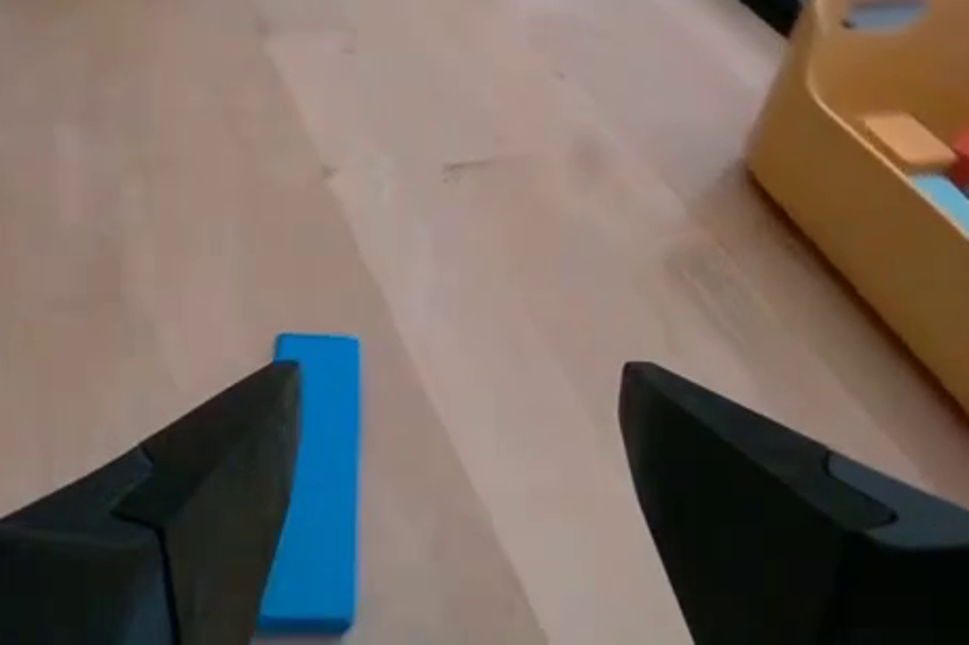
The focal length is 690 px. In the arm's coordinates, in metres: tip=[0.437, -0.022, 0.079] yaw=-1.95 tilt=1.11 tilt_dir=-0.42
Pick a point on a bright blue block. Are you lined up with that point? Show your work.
Bright blue block: at (314, 574)
Spot straight below the gripper: (402, 576)
Gap right in the picture ≈ -0.022 m
Gap up in the picture ≈ -0.005 m
Picture right, in the arm's axes = (cos(yaw), sin(yaw)) = (cos(-1.95), sin(-1.95)) = (-0.370, -0.929)
Picture up, in the arm's axes = (-sin(yaw), cos(yaw)) = (0.929, -0.370)
Move = gap right × picture right + gap up × picture up = -0.022 × (-0.370, -0.929) + (-0.005) × (0.929, -0.370) = (0.003, 0.022) m
New position = tip + move = (0.437, -0.022) + (0.003, 0.022) = (0.440, 0.000) m
Length of the move = √(0.003² + 0.022²) = 0.022 m
Lined up (within 0.02 m)? 0.022 ≥ 0.02, so no
